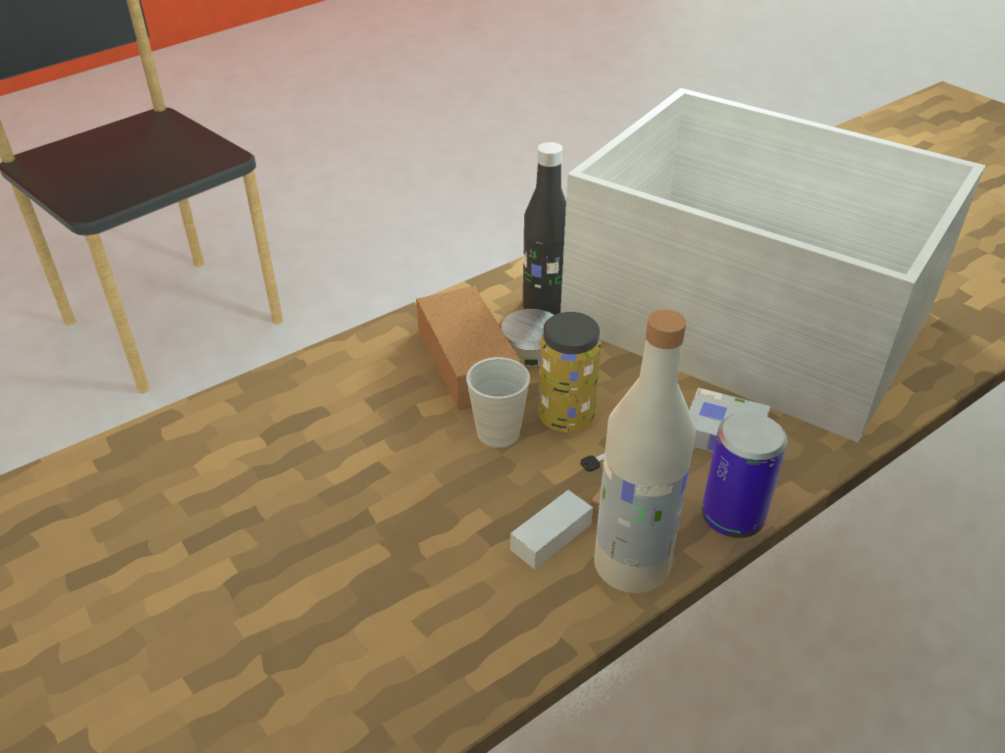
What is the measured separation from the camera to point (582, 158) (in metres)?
3.073

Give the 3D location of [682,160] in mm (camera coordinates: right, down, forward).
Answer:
(258, -310, 1313)

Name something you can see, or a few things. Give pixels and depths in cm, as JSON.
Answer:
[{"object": "bottle", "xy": [646, 466], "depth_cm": 77.6}, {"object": "jar", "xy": [568, 372], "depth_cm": 99.3}]

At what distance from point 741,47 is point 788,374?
10.424 feet

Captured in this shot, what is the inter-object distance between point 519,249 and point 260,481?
173.9 cm

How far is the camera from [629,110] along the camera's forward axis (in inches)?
132.41

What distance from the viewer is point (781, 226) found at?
128.0 cm

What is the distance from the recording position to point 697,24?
404.8 cm

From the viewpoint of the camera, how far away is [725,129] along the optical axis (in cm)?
124.9

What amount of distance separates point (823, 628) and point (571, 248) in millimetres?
955

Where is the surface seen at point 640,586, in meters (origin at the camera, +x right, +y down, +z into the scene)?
(0.133, 0.203, 0.882)

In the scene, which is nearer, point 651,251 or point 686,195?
point 651,251

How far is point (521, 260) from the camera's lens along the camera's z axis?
1336mm

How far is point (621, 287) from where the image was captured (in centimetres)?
112.4

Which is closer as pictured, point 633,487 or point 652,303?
point 633,487

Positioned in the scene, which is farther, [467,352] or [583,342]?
[467,352]

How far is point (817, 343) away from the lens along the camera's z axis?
100.7 centimetres

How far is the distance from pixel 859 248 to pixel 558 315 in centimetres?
48.2
